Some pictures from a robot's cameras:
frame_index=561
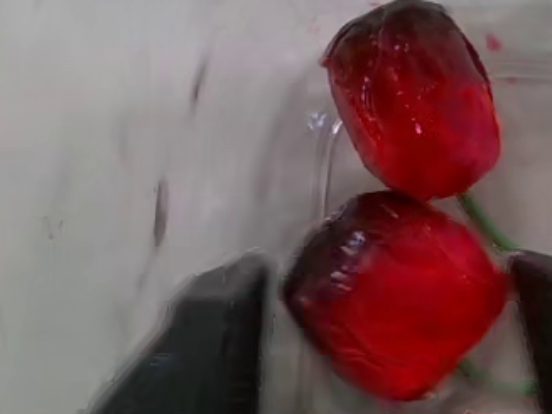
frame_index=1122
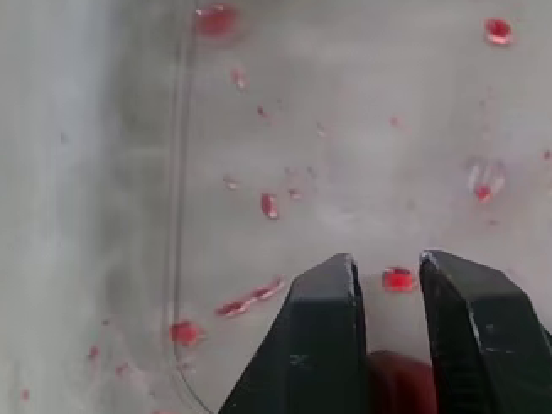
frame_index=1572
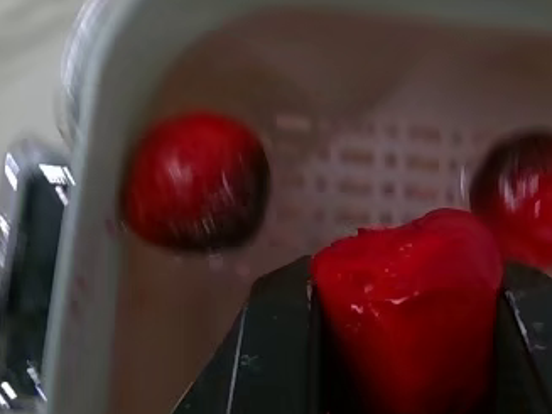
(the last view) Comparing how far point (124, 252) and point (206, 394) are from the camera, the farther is point (124, 252).
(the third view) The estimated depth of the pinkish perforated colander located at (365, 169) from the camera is 0.15 meters.
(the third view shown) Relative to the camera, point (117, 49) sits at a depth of 0.11 meters.
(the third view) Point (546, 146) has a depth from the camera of 0.13 meters.
